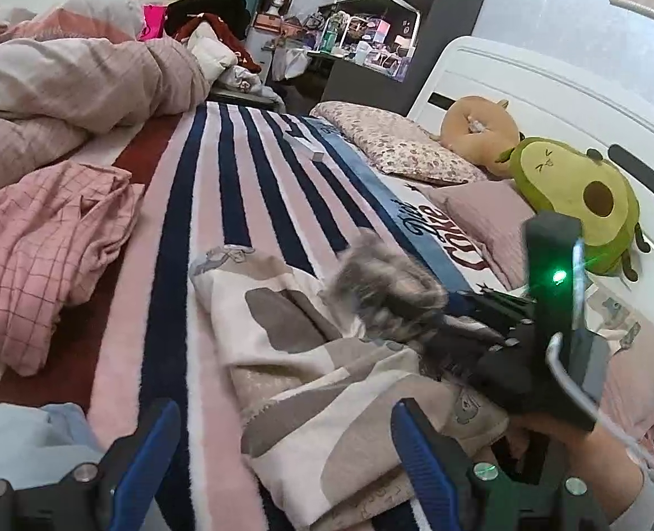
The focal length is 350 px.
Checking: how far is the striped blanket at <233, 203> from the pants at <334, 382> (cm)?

approx. 34 cm

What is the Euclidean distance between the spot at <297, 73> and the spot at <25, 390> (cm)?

approx. 173 cm

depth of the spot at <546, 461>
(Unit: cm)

approx. 18 cm

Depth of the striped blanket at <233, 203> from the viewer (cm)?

approx. 46 cm

